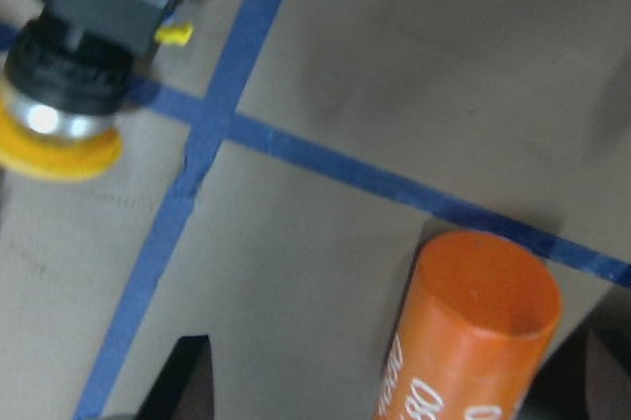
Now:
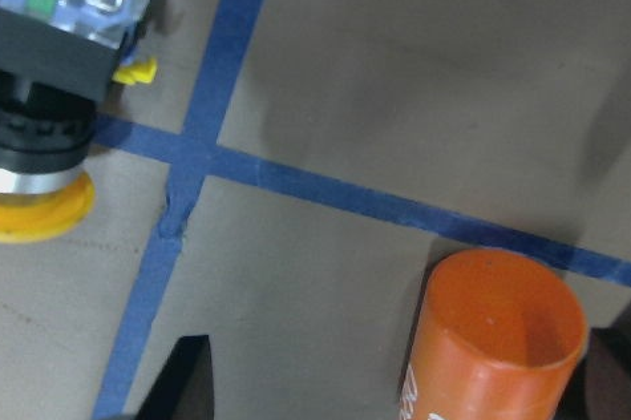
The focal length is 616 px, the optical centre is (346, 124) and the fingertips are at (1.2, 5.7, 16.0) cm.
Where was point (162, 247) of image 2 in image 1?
[176, 207]
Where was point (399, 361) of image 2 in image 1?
[386, 336]
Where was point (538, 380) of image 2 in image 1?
[516, 350]
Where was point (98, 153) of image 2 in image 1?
[129, 110]
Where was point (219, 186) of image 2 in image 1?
[234, 151]
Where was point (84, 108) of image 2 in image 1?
[125, 61]
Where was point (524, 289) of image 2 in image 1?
[507, 269]
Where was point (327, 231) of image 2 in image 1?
[329, 203]
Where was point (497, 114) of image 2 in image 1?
[493, 103]
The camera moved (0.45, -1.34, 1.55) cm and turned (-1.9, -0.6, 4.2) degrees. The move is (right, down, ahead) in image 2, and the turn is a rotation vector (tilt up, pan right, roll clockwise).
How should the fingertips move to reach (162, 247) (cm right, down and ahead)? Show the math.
In image 1: (176, 207)
Lens distortion: small
With the camera's turn undone = (176, 207) rotated by (1.9, 0.6, -4.2) degrees = (189, 198)
Parallax in y = 198 - 247 = -49 px
Pixels from centre = 198 - 124 = 74 px
Depth = (focal length * move down - pixels from centre * move ahead) / parallax = (616 * (-1.34) - 74 * 1.55) / (-49) = (-825.44 - 114.7) / (-49) = -940.14 / (-49) = 19.2 cm
Right of the camera = (x - centre x) * depth / focal length = (162 - 346) * 19.2 / 616 = -5.7 cm
Down from the camera = (y - centre y) * depth / focal length = (247 - 124) * 19.2 / 616 = 3.8 cm
From the fingertips = (right, down, depth) - fingertips = (-5.7, 3.8, 19.2) - (1.2, 5.7, 16.0) = (-6.9, -1.9, 3.2) cm
Would closing now pinch that exact spot? no
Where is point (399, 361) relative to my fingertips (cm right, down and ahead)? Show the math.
In image 1: (386, 336)
Lens distortion: small
With the camera's turn undone = (386, 336) rotated by (1.9, 0.6, -4.2) degrees = (407, 310)
Parallax in y = 310 - 361 = -51 px
Pixels from centre = 310 - 124 = 186 px
Depth = (focal length * move down - pixels from centre * move ahead) / parallax = (616 * (-1.34) - 186 * 1.55) / (-51) = (-825.44 - 288.3) / (-51) = -1113.74 / (-51) = 21.8 cm
Right of the camera = (x - centre x) * depth / focal length = (399 - 346) * 21.8 / 616 = 1.9 cm
Down from the camera = (y - centre y) * depth / focal length = (361 - 124) * 21.8 / 616 = 8.4 cm
From the fingertips = (right, down, depth) - fingertips = (1.9, 8.4, 21.8) - (1.2, 5.7, 16.0) = (0.7, 2.7, 5.8) cm
Would closing now pinch that exact spot? no
